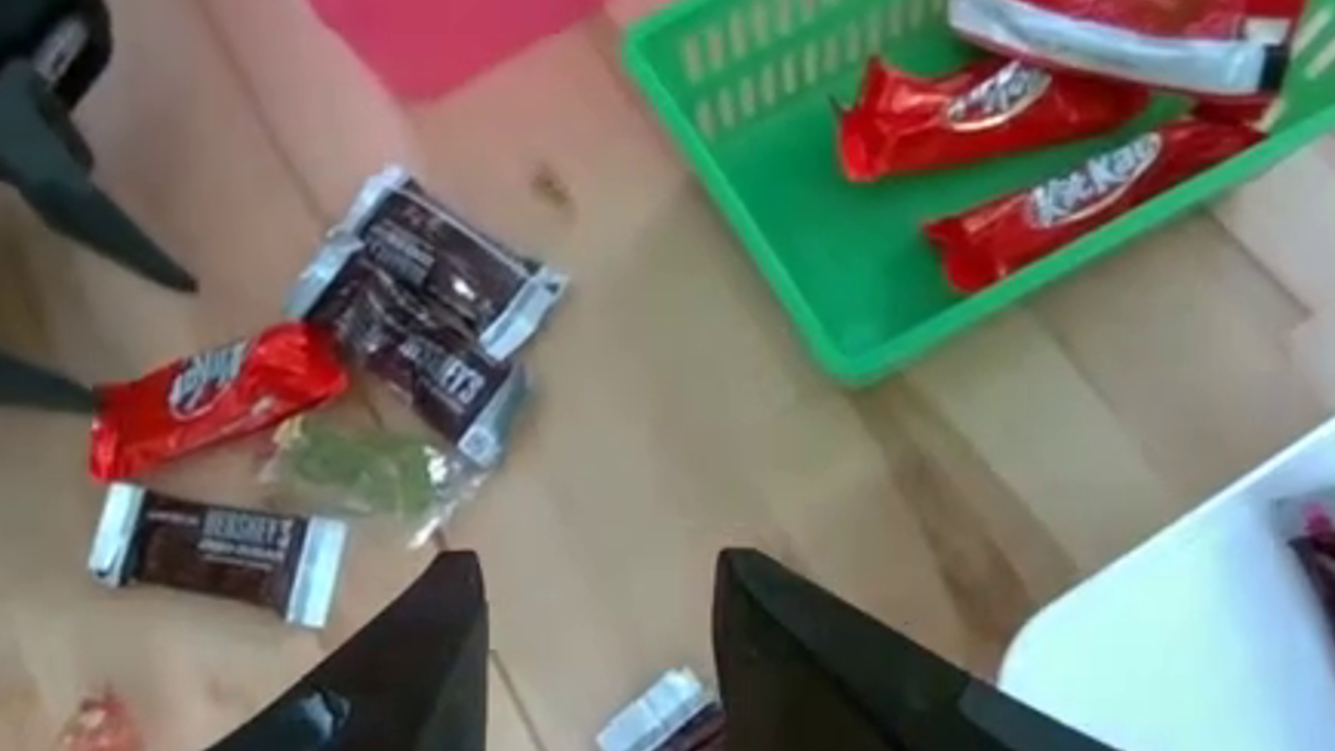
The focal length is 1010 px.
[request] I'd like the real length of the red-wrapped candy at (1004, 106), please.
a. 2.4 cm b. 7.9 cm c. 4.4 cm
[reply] b
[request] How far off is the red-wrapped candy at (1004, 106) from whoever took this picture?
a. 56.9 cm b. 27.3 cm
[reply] b
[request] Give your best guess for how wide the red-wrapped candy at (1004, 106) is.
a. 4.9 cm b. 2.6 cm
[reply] b
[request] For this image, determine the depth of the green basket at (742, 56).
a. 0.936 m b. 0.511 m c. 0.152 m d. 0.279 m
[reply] d
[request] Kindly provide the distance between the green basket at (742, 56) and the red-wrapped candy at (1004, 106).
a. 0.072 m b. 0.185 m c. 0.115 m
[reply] a
